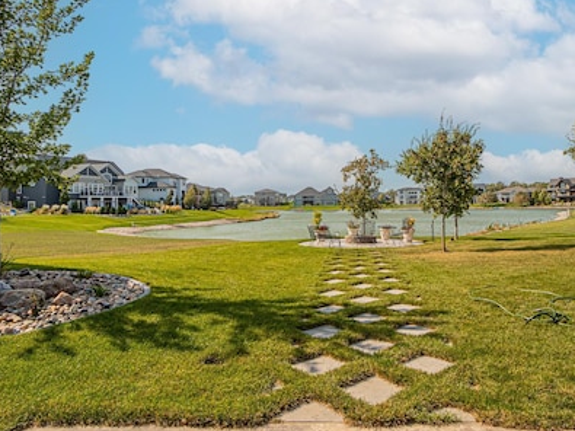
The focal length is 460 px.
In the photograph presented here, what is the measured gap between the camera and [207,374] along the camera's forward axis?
4026 millimetres

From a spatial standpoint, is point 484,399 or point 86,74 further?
point 86,74

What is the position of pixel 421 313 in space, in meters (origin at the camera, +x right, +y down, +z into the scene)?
(1.81, 1.32, 6.04)

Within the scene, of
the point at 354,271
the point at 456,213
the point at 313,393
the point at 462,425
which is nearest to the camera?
the point at 462,425

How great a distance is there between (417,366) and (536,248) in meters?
11.8

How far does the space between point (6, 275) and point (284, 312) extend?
4.71 metres

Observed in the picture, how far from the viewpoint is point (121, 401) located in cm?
361

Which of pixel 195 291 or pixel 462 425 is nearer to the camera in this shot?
pixel 462 425

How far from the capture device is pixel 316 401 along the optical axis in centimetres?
351

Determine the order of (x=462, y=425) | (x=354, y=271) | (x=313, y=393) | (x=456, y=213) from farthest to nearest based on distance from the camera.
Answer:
(x=456, y=213)
(x=354, y=271)
(x=313, y=393)
(x=462, y=425)

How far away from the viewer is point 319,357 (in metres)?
4.49

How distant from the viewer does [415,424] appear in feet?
9.96

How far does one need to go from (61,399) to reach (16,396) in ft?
1.30

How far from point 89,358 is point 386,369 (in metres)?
2.72

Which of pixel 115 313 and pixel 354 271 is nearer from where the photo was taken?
pixel 115 313

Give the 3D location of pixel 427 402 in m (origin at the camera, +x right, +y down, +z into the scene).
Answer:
(1.02, 1.35, 3.28)

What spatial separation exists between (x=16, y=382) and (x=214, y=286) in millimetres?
4182

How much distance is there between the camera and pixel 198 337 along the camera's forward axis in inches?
201

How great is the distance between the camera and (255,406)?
3368 millimetres

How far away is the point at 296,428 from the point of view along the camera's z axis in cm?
309

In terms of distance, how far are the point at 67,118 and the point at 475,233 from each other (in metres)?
21.0

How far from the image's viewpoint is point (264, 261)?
1247cm

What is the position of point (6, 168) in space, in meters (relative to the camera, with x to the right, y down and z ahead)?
(-4.16, -0.73, 7.42)
